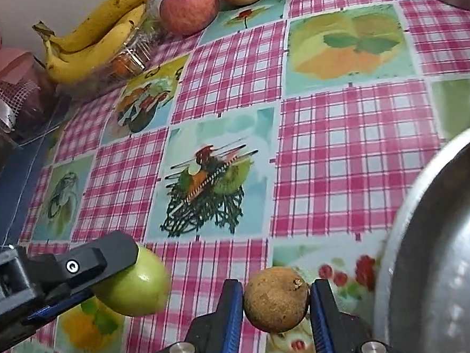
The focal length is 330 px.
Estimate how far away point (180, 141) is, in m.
0.306
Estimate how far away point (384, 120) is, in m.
0.227
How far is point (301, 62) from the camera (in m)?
0.281
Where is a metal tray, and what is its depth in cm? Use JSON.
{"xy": [452, 299], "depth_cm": 16.2}
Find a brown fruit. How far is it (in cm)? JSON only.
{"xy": [275, 292], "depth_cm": 12.4}
